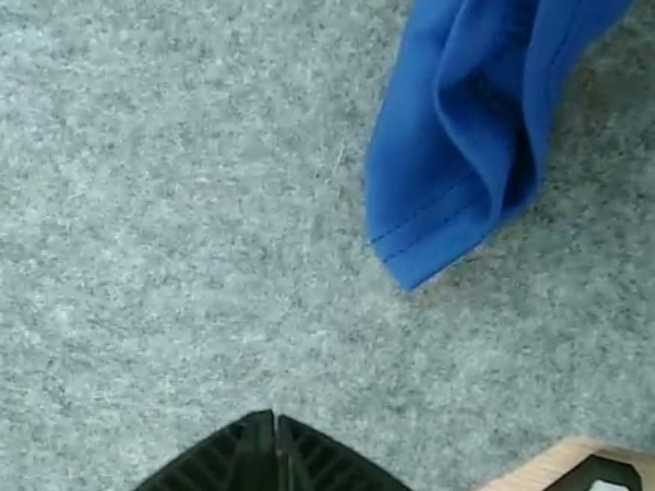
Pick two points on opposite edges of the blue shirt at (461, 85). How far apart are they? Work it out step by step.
True size ≈ 3.9 cm
Edges: (398, 52), (550, 131)
Apparent size = √((550 - 398)² + (131 - 52)²) = 171 px
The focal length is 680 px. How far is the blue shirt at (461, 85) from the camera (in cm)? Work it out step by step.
Depth = focal length · true size / apparent size = 680 · 3.9 / 171 = 15.5 cm
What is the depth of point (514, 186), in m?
0.17
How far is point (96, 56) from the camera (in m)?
0.18
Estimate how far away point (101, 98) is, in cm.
17.9
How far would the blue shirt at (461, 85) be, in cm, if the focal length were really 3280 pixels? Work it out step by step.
Depth = focal length · true size / apparent size = 3280 · 3.9 / 171 = 74.8 cm
